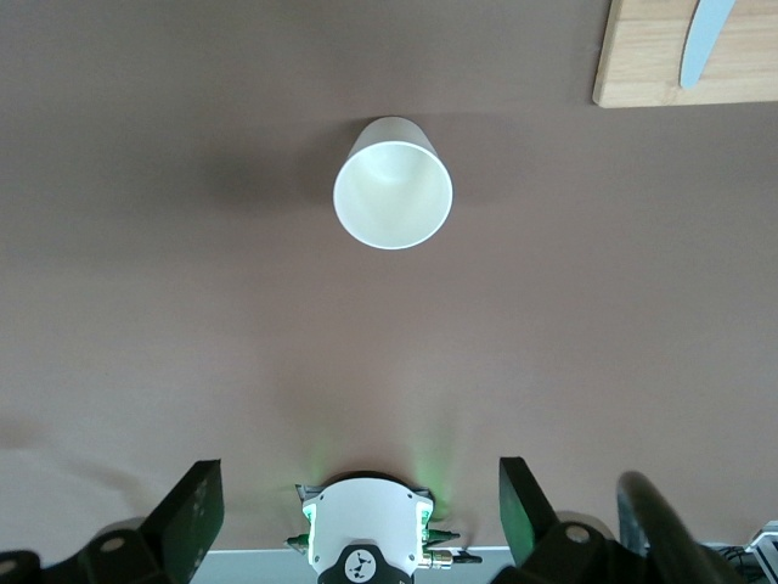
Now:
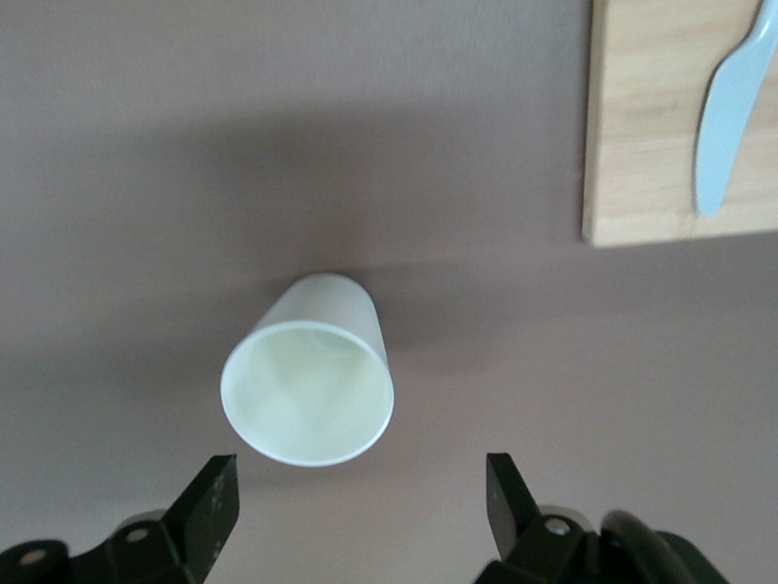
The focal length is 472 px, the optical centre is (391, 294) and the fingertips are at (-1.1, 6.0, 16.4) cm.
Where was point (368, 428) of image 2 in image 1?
[424, 229]
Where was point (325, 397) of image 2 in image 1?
[392, 209]
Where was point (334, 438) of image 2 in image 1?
[398, 234]
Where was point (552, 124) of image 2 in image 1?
[584, 3]
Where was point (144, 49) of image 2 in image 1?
out of view
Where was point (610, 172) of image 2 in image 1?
[621, 47]
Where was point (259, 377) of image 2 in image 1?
[349, 189]
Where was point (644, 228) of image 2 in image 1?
[639, 95]
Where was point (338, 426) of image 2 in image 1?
[401, 227]
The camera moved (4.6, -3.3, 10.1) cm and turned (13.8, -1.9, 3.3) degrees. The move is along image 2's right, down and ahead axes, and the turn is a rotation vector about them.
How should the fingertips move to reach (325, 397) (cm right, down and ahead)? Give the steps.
Same point in image 1: (392, 209)
Lens distortion: small
Without the rotation = (392, 209) rotated by (-13.8, 1.9, -3.3) degrees = (406, 323)
Shift in x = 406 - 325 = 81 px
Pixels from centre = 406 - 391 = 15 px
Depth = (focal length * move right - pixels from centre * move ahead) / shift = (472 * 4.6 - 15 * 10.1) / 81 = (2171.2 - 151.5) / 81 = 2019.7 / 81 = 24.9 cm
Right of the camera = (x - centre x) * depth / focal length = (325 - 391) * 24.9 / 472 = -3.5 cm
Down from the camera = (y - centre y) * depth / focal length = (397 - 294) * 24.9 / 472 = 5.4 cm
Offset = (right, down, depth) - fingertips = (-3.5, 5.4, 24.9) - (-1.1, 6.0, 16.4) = (-2.4, -0.6, 8.5) cm
Between the fingers? no
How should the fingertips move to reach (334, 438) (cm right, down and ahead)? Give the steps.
Same point in image 1: (398, 234)
Lens distortion: small
Without the rotation = (398, 234) rotated by (-13.8, 1.9, -3.3) degrees = (414, 347)
Shift in y = 347 - 438 = -91 px
Pixels from centre = 347 - 294 = 53 px
Depth = (focal length * move down - pixels from centre * move ahead) / shift = (472 * (-3.3) - 53 * 10.1) / (-91) = (-1557.6 - 535.3) / (-91) = -2092.9 / (-91) = 23.0 cm
Right of the camera = (x - centre x) * depth / focal length = (334 - 391) * 23.0 / 472 = -2.8 cm
Down from the camera = (y - centre y) * depth / focal length = (438 - 294) * 23.0 / 472 = 7.0 cm
Offset = (right, down, depth) - fingertips = (-2.8, 7.0, 23.0) - (-1.1, 6.0, 16.4) = (-1.7, 1.0, 6.6) cm
Between the fingers? no
